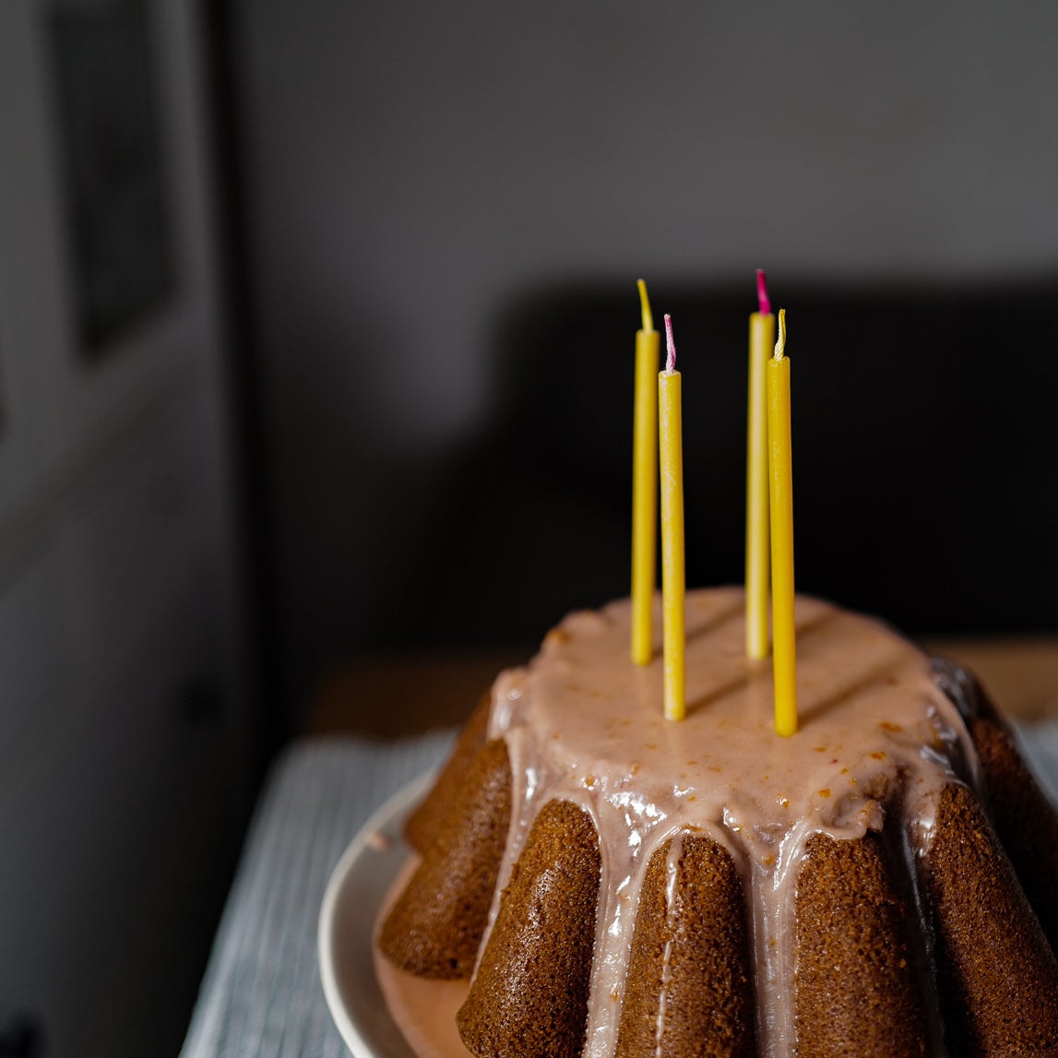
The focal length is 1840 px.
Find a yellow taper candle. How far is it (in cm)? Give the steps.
Pixel: (781, 540)
Edge pixels: (781, 309), (789, 736)
Size in the image = √((789 − 781)² + (736 − 309)²) = 427 px
Real size ≈ 13.9 cm
Distance = focal length × real size ÷ size in the image = 1840 × 13.9 ÷ 427 = 59.9 cm
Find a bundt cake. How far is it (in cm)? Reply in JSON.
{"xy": [747, 885], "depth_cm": 59.0}
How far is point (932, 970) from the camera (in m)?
0.604
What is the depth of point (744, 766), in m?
0.595
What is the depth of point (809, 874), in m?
0.581
